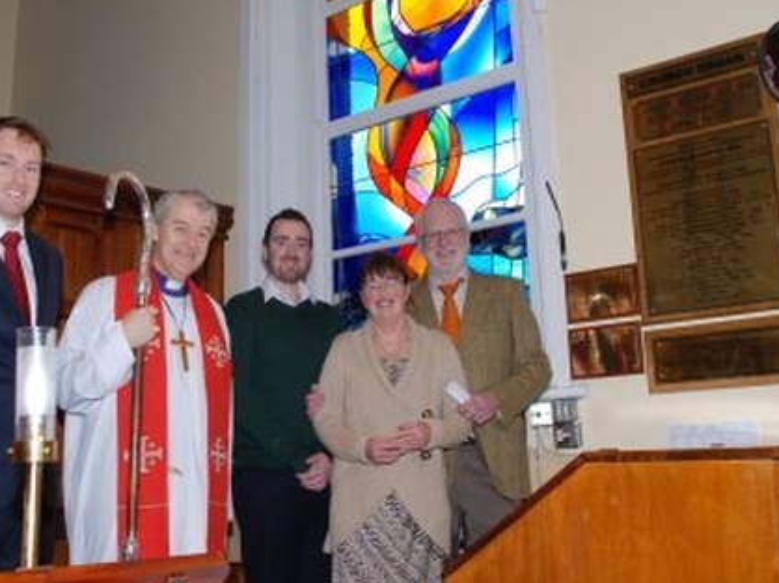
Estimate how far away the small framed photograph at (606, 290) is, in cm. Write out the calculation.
Edge pixels: (565, 298), (639, 288)
Actual size ≈ 23.7 cm
Size in pixels = sqrt((639 - 565)^2 + (298 - 288)^2) = 75 px
Focal length ≈ 1000 px
Distance from the camera = focal length * actual size / size in pixels = 1000 * 23.7 / 75 = 316.0 cm
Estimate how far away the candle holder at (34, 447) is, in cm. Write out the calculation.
Edge pixels: (35, 325), (34, 569)
Actual size ≈ 35.1 cm
Size in pixels = sqrt((35 - 34)^2 + (569 - 325)^2) = 244 px
Distance from the camera = focal length * actual size / size in pixels = 1000 * 35.1 / 244 = 143.9 cm
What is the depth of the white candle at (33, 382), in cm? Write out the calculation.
Edge pixels: (35, 345), (35, 418)
Actual size ≈ 10.5 cm
Size in pixels = 418 - 345 = 73 px
Distance from the camera = focal length * actual size / size in pixels = 1000 * 10.5 / 73 = 143.8 cm
